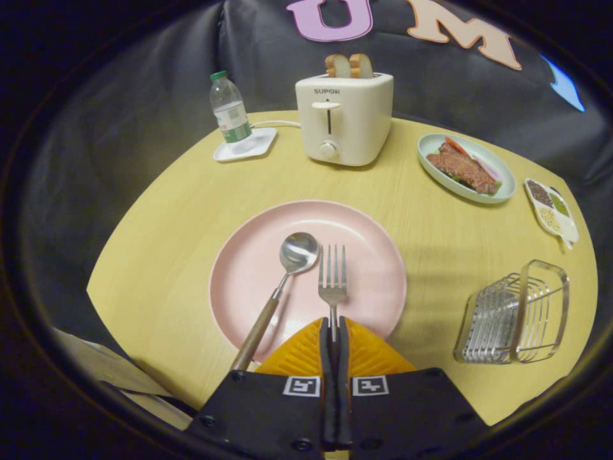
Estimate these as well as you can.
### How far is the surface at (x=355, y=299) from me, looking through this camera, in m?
It's about 0.199 meters away.

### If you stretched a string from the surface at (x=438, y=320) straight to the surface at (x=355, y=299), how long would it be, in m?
Looks like 0.099 meters.

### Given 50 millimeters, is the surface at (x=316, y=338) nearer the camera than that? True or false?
false

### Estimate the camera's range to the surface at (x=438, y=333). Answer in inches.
Roughly 6.4 inches from the viewpoint.

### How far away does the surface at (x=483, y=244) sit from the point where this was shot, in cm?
About 21.0 centimeters from the camera.

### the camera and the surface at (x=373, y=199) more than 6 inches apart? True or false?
true

